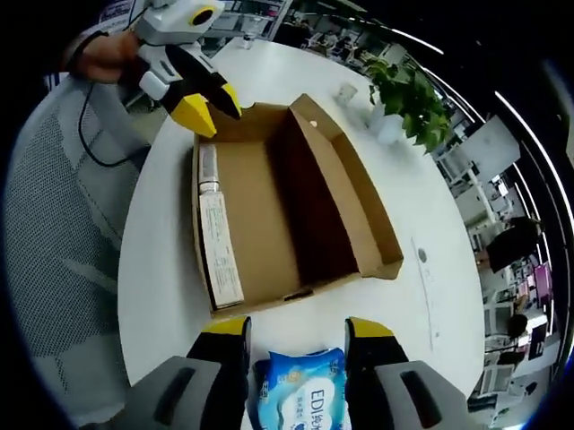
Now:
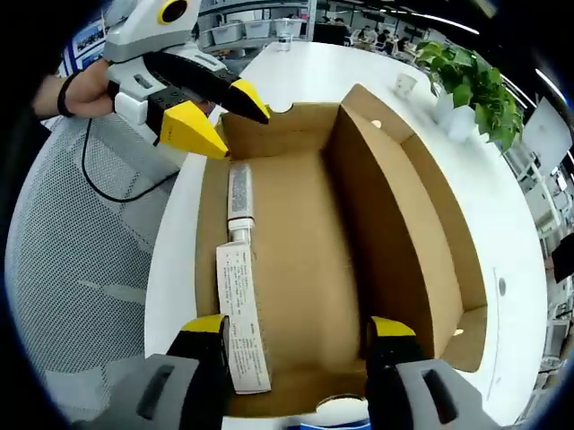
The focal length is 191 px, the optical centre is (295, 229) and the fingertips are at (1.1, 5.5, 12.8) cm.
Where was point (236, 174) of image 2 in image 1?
[205, 151]
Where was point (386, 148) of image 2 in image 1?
[319, 143]
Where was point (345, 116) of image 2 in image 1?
[292, 117]
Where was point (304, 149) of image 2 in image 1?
[256, 139]
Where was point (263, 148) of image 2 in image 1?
[224, 134]
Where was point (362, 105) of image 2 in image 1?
[306, 109]
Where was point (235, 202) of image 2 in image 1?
[205, 171]
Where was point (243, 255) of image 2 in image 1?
[219, 201]
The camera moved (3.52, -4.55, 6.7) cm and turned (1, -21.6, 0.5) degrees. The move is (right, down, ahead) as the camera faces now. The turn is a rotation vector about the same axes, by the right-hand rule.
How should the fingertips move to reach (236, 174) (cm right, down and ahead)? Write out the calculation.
Match in image 1: (205, 151)
Lens distortion: too large to triangulate
Estimated depth ≈ 21.6 cm
Right of the camera ≈ -7.2 cm
Down from the camera ≈ -6.8 cm
Offset = (right, down, depth) − fingertips = (-7.2, -6.8, 21.6) − (1.1, 5.5, 12.8) = (-8.3, -12.3, 8.8) cm
Would the fingertips close on that exact spot? no
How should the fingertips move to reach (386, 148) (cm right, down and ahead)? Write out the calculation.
Match in image 1: (319, 143)
Lens distortion: too large to triangulate
Estimated depth ≈ 20.3 cm
Right of the camera ≈ 11.3 cm
Down from the camera ≈ -10.2 cm
Offset = (right, down, depth) − fingertips = (11.3, -10.2, 20.3) − (1.1, 5.5, 12.8) = (10.2, -15.7, 7.5) cm
Would the fingertips close on that exact spot? no
